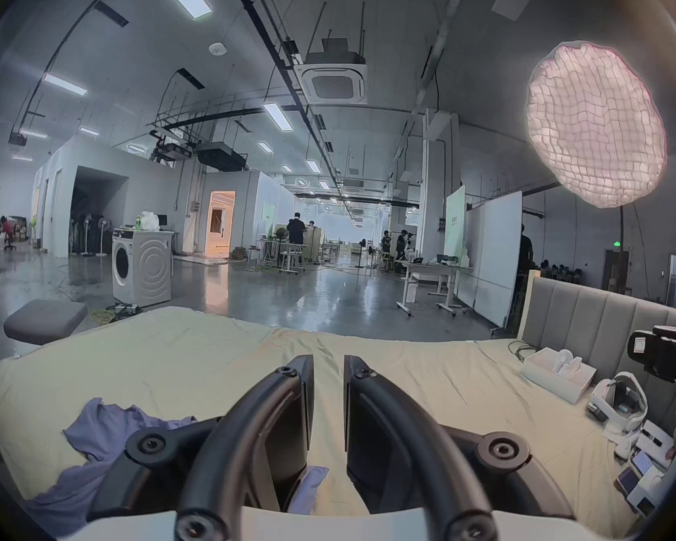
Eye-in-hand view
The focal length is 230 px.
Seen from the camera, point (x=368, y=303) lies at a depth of 3.58 metres.
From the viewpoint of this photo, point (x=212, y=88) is 3.86 metres away.
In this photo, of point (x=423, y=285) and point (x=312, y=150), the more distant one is point (x=312, y=150).
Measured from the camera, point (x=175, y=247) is 6.11 metres away.
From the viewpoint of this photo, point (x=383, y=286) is 4.97 metres away.
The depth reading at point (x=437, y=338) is 2.29 metres.
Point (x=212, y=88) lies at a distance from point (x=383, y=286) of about 6.43 metres.
